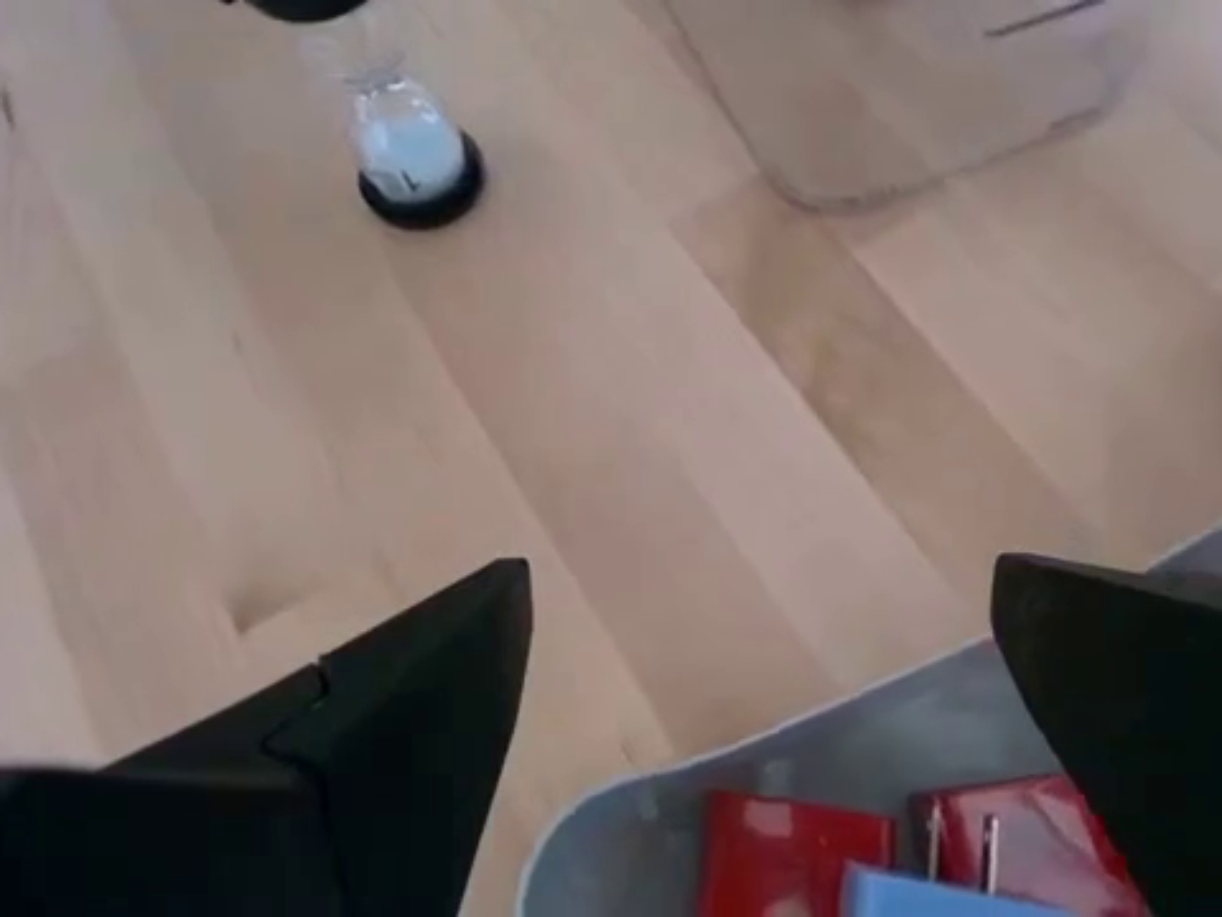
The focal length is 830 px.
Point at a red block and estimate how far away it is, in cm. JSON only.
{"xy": [780, 844], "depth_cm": 19.1}
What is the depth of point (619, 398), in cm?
27.6
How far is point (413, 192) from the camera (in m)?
0.295
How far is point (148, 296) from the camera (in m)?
0.297
